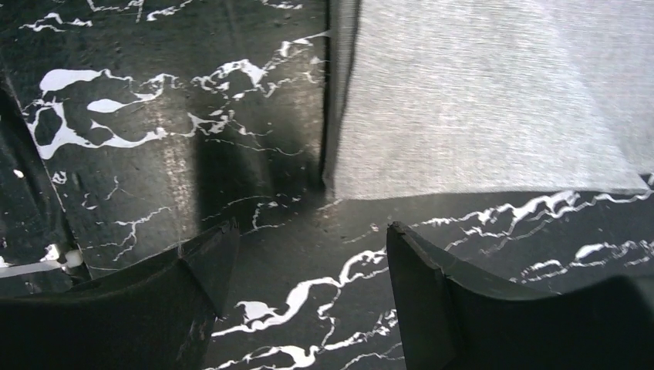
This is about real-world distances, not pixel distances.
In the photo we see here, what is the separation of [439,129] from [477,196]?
2.27 inches

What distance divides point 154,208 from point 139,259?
0.031 meters

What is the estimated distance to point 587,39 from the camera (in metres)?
0.215

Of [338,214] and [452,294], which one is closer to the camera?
[452,294]

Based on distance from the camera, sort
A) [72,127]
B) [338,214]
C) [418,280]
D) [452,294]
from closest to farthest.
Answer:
[452,294]
[418,280]
[72,127]
[338,214]

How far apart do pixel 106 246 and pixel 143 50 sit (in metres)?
0.103

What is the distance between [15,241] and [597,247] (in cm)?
39.0

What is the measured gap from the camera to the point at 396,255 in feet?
0.414

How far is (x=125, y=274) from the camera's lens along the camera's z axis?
8.7 cm

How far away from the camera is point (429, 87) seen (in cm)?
19.6

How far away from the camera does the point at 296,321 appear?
8.54 inches

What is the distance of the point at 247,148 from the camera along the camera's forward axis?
0.182 meters

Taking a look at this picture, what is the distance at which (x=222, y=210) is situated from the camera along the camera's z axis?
187 mm

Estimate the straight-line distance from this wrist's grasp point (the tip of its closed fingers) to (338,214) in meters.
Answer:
0.058

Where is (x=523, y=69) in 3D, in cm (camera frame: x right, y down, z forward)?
(12.3, -7.5, 20.9)

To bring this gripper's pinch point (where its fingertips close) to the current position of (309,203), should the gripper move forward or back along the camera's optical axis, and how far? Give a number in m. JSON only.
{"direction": "forward", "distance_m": 0.050}

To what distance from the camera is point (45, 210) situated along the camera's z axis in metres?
0.167

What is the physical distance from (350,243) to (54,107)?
0.171m

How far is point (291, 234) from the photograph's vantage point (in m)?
0.201

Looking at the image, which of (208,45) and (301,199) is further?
(301,199)

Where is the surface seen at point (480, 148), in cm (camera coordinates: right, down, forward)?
(9.8, -2.6, 21.5)

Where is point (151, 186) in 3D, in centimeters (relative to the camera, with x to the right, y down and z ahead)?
(-9.3, -0.1, 17.5)

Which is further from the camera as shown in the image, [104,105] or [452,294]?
[104,105]

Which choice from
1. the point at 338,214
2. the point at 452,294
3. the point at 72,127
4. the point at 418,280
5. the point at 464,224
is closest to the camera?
the point at 452,294

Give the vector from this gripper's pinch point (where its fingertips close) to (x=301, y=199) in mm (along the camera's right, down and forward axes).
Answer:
(-7, -11, 48)

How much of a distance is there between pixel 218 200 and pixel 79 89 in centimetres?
8.3

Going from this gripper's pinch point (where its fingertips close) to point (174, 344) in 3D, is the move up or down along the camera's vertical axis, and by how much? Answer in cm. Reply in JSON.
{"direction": "down", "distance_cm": 2.3}
